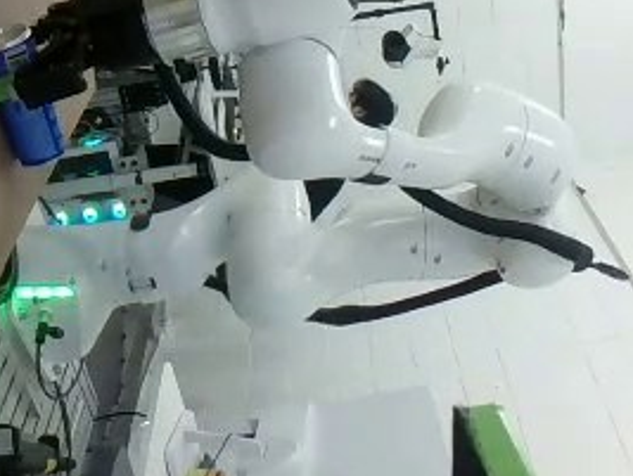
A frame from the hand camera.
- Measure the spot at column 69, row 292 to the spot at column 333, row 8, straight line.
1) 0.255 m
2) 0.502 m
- 2) 0.502 m
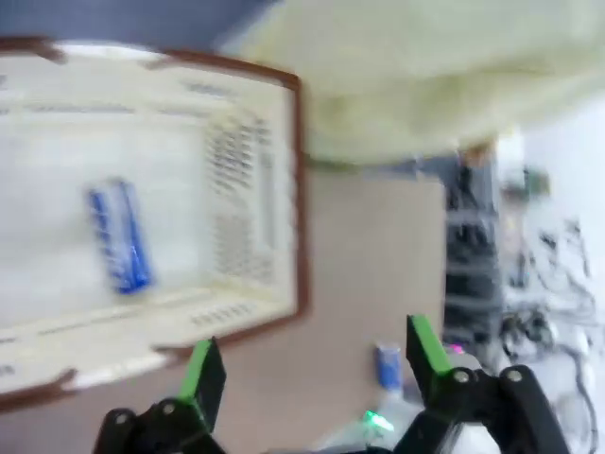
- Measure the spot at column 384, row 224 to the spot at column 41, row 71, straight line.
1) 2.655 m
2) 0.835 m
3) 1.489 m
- 2) 0.835 m
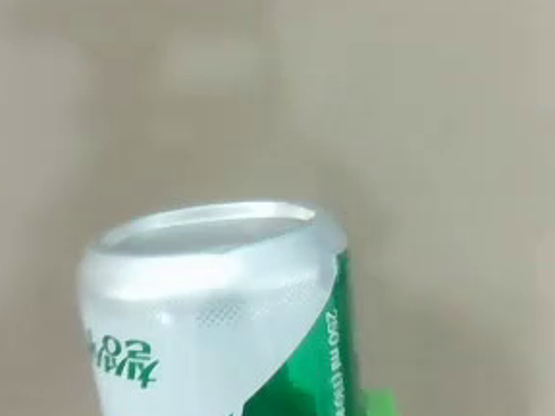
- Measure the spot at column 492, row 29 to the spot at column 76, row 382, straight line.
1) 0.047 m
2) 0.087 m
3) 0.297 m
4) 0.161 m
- 4) 0.161 m
